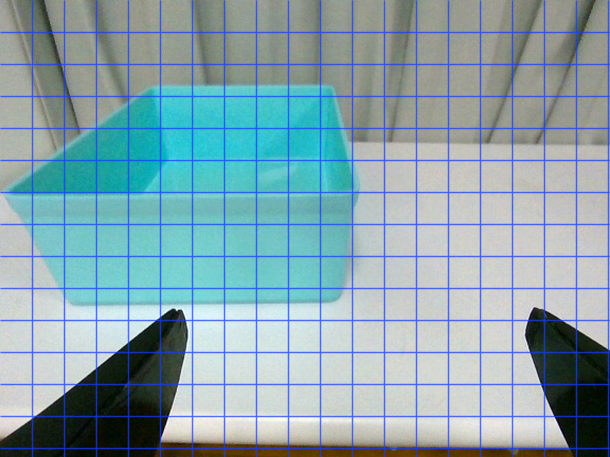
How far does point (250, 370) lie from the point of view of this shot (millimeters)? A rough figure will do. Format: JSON {"result_mm": 298}
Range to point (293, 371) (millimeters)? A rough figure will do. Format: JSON {"result_mm": 296}
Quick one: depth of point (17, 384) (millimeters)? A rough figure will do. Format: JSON {"result_mm": 292}
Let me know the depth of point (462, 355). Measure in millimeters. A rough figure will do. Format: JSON {"result_mm": 307}
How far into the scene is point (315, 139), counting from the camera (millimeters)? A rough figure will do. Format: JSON {"result_mm": 591}
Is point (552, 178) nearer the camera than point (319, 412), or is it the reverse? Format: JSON {"result": "point (319, 412)"}
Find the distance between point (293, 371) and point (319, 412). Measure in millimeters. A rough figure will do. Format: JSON {"result_mm": 36}
